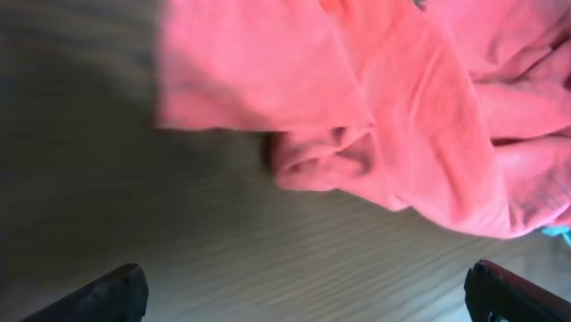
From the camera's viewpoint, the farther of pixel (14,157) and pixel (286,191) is pixel (286,191).
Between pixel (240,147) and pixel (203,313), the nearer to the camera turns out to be pixel (203,313).
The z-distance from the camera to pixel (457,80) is 22.9 cm.
